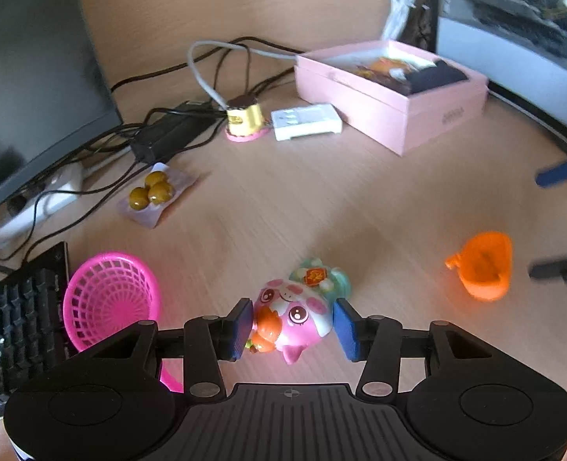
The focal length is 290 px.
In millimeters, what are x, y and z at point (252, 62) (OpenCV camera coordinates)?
(-49, -259, 397)

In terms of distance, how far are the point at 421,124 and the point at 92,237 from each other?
375 millimetres

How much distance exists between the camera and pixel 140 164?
340 millimetres

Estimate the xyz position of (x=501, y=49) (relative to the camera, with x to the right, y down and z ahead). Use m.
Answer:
(0.349, -0.294, 0.305)

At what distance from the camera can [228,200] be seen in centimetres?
27.8

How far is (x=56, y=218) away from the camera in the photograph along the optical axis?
0.299 meters

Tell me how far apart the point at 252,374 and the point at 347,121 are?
303mm

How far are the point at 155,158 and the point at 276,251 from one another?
20.2 centimetres

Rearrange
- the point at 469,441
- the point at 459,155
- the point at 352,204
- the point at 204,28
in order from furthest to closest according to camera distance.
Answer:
1. the point at 204,28
2. the point at 459,155
3. the point at 352,204
4. the point at 469,441

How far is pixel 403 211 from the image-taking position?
24.4 cm

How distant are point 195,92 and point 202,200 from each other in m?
0.209

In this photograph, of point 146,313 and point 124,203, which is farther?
point 124,203

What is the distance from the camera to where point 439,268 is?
0.204 meters

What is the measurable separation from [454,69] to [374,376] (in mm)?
404

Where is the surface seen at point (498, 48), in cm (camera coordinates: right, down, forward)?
(34.6, -29.6, 30.8)

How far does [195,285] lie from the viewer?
0.220 metres

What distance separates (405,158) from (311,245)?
15.3 centimetres

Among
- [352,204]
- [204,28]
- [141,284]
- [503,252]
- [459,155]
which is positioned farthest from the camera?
[204,28]

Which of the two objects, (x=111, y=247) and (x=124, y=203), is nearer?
(x=111, y=247)

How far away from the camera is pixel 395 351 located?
0.242 ft

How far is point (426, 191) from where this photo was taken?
0.842ft

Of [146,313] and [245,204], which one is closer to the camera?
[146,313]

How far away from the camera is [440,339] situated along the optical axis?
0.076 meters
